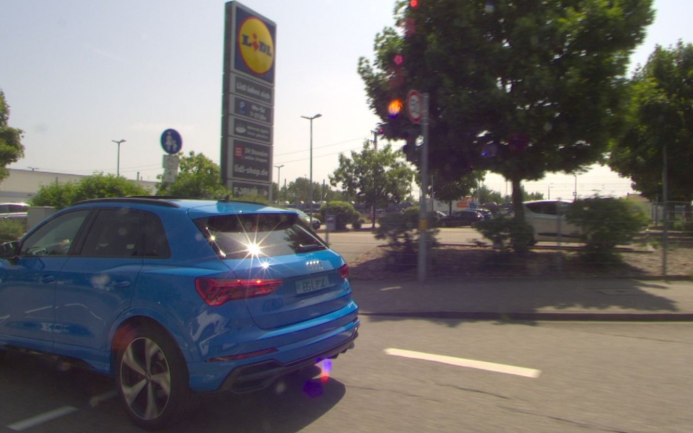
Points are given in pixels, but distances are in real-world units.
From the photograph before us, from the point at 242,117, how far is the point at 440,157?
6593 mm

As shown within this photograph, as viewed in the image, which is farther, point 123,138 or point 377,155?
point 123,138

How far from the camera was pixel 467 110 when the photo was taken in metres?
10.1

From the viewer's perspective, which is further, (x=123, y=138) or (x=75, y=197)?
(x=123, y=138)

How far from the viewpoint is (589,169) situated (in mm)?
12380

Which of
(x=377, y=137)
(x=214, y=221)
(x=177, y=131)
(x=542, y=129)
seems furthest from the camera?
(x=377, y=137)

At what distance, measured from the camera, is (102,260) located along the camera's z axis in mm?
3954

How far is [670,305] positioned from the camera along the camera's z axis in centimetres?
742

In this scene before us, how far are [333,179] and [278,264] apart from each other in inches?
1279

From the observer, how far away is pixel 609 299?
7.91m

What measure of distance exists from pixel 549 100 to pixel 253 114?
9.57 meters

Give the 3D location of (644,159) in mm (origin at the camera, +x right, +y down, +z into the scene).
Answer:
(11932, -2201, 20172)

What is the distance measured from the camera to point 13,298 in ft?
14.8

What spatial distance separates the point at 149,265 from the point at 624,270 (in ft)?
33.7

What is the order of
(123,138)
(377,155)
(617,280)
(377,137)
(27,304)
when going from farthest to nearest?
(123,138) > (377,155) > (377,137) > (617,280) > (27,304)

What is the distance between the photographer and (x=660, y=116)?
18.7 m

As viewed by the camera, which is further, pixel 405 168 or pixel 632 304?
pixel 405 168

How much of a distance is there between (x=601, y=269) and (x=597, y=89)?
12.1ft

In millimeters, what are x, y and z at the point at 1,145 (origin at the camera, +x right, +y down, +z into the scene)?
(-12276, -2430, 18374)

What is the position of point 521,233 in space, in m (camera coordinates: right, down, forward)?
(3.64, 0.35, 10.59)

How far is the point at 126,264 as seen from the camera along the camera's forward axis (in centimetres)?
383

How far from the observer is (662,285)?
953 centimetres

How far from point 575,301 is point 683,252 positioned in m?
8.86
